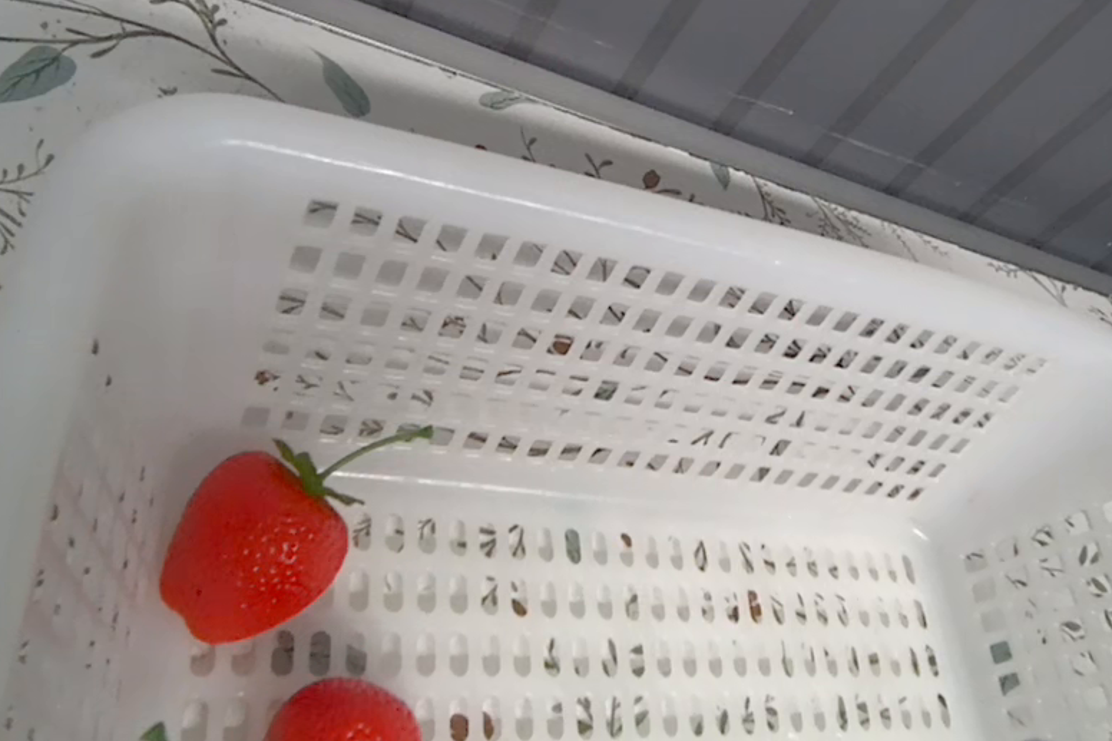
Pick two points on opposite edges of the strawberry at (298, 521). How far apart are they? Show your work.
True span ~ 3.8 cm
Edges: (216, 466), (344, 553)
Span in pixels = sqrt((344 - 216)**2 + (553 - 466)**2) = 155 px
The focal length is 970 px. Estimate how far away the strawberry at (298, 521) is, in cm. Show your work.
Depth = focal length * true span / span in pixels = 970 * 3.8 / 155 = 23.8 cm
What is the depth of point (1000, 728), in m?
0.344
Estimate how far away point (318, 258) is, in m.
0.232
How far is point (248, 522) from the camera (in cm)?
23.5
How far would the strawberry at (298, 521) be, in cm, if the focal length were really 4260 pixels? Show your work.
Depth = focal length * true span / span in pixels = 4260 * 3.8 / 155 = 104.4 cm
